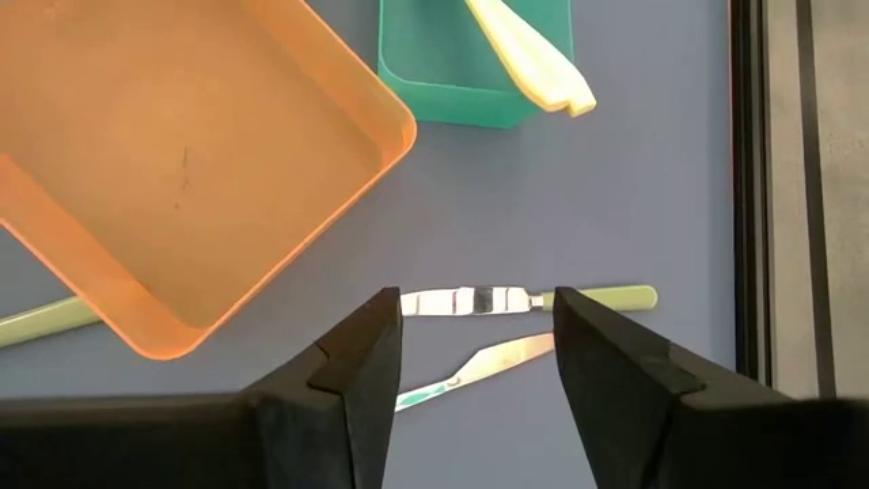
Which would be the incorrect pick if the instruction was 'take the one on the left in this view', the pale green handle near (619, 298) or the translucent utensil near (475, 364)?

the pale green handle

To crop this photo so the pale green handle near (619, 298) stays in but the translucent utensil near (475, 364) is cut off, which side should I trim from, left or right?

left

